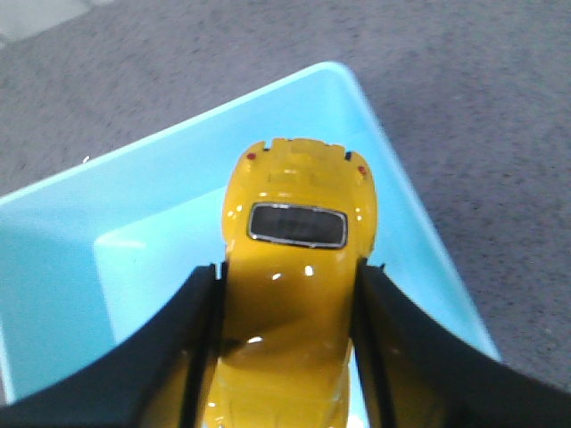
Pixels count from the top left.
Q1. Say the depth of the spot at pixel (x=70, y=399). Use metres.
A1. approximately 0.062 metres

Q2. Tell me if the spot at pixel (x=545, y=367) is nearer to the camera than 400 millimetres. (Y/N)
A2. Y

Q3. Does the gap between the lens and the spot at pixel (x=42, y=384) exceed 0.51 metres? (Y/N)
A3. N

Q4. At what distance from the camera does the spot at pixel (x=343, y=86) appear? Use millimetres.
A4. approximately 246 millimetres

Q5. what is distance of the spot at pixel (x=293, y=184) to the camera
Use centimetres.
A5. approximately 11.8 centimetres

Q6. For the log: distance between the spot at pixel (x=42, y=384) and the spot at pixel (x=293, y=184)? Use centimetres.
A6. approximately 22.3 centimetres

